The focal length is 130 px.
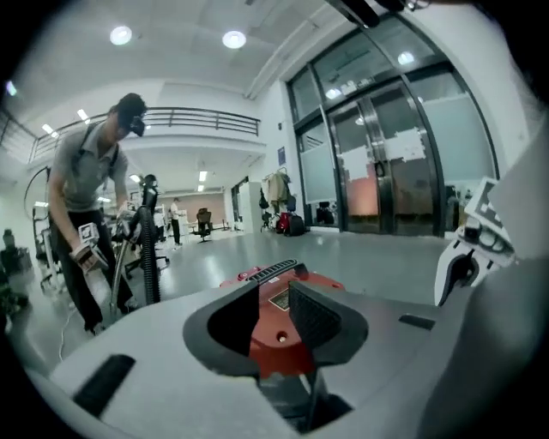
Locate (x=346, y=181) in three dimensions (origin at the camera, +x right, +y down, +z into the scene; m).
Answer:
(1.374, -0.713, 2.223)

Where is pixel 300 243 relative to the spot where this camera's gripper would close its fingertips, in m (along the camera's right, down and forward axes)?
(0.422, 0.351, 1.984)

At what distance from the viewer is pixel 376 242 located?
1534mm

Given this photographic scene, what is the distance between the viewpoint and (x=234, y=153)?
3.525m

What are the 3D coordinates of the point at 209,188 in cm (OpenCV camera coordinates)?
(-371.7, -175.3, 685.6)

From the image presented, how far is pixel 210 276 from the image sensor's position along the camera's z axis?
116.0 cm

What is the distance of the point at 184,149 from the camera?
266.1 centimetres

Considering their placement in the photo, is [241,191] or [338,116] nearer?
[338,116]

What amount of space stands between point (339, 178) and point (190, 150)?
11.923 ft

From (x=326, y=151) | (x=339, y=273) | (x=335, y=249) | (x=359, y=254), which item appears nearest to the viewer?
(x=339, y=273)

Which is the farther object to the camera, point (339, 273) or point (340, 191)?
point (340, 191)

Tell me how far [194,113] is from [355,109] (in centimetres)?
400.9

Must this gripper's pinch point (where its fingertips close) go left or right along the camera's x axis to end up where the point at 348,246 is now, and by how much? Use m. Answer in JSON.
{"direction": "right", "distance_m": 0.989}

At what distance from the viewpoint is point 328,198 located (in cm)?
265.9

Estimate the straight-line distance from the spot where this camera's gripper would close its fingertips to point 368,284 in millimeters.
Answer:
995

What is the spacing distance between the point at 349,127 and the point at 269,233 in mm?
2970

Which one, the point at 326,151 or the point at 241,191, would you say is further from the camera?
the point at 241,191

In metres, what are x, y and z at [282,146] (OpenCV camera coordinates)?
(0.209, -1.904, 3.122)

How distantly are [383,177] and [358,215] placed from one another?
2.640ft

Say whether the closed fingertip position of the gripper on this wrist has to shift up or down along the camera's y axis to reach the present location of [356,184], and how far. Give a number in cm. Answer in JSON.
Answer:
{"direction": "up", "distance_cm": 67.1}

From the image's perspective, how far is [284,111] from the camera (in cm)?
287.4

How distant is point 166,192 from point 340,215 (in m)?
8.453

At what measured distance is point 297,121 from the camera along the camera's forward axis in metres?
3.015

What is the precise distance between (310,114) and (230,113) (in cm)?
248.3

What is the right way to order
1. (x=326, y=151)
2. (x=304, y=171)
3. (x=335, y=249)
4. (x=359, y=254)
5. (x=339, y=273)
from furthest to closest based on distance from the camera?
(x=304, y=171)
(x=326, y=151)
(x=335, y=249)
(x=359, y=254)
(x=339, y=273)

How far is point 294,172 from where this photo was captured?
303.3cm
